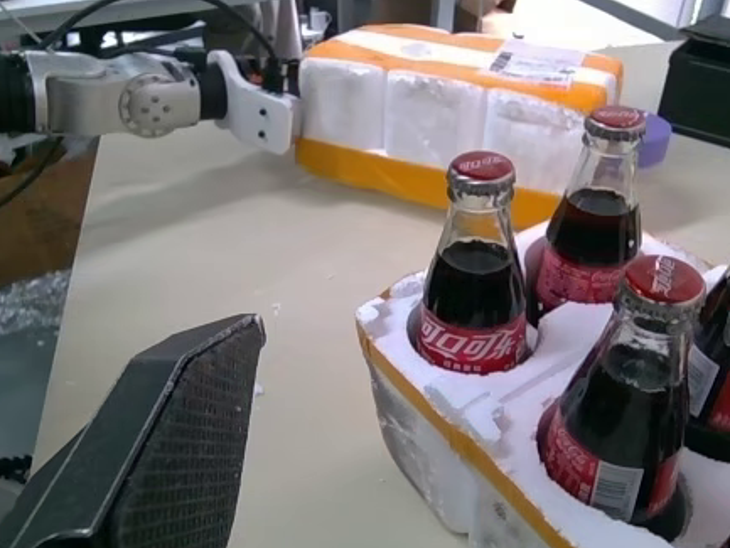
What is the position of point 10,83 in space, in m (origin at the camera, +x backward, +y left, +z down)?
(-0.490, 0.254, -0.137)

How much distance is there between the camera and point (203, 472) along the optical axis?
76 mm

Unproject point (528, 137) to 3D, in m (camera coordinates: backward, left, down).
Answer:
(-0.501, -0.124, -0.103)

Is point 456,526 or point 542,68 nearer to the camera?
point 456,526

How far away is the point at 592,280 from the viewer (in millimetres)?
327

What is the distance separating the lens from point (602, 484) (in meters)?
0.240

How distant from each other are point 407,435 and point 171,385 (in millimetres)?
261

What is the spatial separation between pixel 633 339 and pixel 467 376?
0.092 m

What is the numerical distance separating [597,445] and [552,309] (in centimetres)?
11.8

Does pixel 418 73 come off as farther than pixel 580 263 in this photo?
Yes

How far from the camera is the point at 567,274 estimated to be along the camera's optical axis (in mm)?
332

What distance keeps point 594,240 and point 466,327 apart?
0.280 ft

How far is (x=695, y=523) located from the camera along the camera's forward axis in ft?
0.842

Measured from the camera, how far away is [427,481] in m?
0.329

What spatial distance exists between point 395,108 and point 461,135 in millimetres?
59

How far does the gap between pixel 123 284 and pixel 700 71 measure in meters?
0.570

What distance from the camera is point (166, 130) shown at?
1.850 feet

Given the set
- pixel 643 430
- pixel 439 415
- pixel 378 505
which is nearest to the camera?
pixel 643 430

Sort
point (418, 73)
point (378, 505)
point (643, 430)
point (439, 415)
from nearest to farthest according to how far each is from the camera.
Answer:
point (643, 430) → point (439, 415) → point (378, 505) → point (418, 73)

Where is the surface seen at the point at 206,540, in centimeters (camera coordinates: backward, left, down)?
(-7.6, 1.8, 3.1)

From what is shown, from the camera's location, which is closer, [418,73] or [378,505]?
[378,505]

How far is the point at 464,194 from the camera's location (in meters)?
0.267

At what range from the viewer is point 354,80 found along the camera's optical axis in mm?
546
